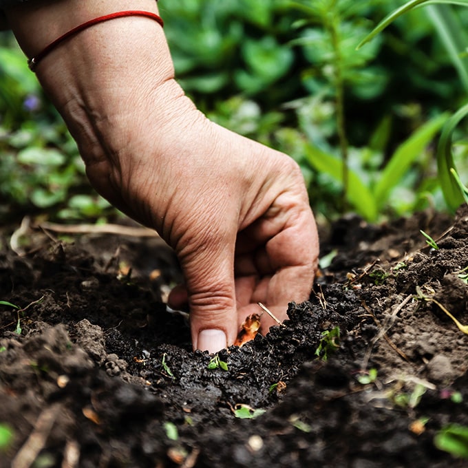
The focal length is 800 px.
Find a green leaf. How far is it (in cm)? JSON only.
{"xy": [405, 158], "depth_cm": 53.8}
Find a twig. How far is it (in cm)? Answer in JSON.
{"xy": [99, 230], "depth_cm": 53.8}
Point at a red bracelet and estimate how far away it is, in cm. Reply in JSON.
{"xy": [85, 26], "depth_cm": 35.6}
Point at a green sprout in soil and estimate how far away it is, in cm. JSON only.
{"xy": [328, 343], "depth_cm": 33.2}
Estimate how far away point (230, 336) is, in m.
0.38
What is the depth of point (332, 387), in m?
0.30
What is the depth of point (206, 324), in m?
0.38
